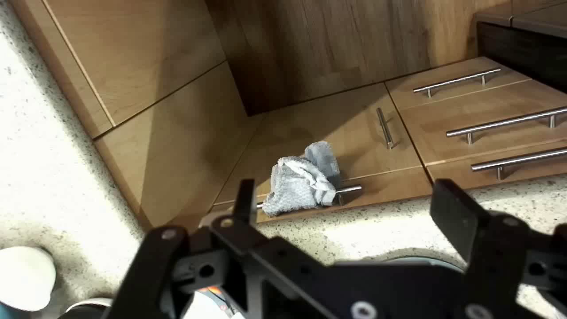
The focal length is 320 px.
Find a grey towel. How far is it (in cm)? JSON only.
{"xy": [301, 184], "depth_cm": 53.2}
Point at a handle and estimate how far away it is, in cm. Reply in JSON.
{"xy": [352, 189], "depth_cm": 51.3}
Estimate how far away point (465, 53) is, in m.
1.083
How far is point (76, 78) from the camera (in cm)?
50.5
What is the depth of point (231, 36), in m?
1.175
